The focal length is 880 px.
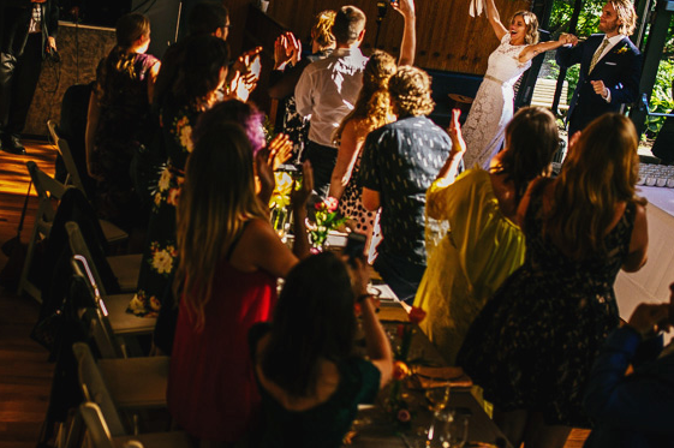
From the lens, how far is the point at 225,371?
2744 mm

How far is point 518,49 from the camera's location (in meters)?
7.38

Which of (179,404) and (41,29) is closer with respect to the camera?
(179,404)

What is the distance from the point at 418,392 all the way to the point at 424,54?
752 cm

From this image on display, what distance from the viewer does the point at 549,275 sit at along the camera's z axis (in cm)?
315

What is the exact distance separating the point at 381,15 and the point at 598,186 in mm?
3866

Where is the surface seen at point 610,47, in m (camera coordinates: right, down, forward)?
(2.04, -1.32, 6.71)

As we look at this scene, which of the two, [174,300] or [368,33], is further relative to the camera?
[368,33]

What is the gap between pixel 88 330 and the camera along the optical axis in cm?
286

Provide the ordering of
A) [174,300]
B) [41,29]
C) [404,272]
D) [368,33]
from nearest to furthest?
1. [174,300]
2. [404,272]
3. [41,29]
4. [368,33]

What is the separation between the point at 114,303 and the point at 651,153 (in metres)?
5.21

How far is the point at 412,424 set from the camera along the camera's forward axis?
2.73 m

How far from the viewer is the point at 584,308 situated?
3136mm

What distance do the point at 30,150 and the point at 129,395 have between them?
484cm

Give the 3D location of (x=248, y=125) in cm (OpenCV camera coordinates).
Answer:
(-32, -35, 312)

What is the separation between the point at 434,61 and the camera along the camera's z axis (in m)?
10.1

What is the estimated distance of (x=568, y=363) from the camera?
3155mm

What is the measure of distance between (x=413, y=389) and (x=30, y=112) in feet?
19.2

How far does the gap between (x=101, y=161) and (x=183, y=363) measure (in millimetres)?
2029

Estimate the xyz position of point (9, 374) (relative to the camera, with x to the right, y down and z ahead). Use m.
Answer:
(-1.52, 0.70, 4.00)

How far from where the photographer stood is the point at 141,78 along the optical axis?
14.4ft

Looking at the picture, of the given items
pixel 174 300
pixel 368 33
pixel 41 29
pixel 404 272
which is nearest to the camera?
pixel 174 300
